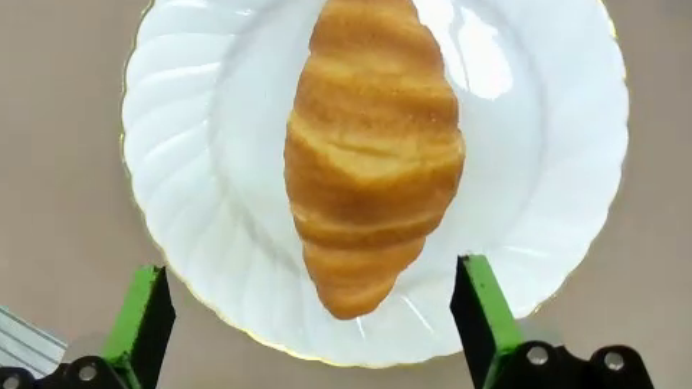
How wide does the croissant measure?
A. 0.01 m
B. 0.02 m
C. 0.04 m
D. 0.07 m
D.
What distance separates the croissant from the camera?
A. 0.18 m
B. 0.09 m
A.
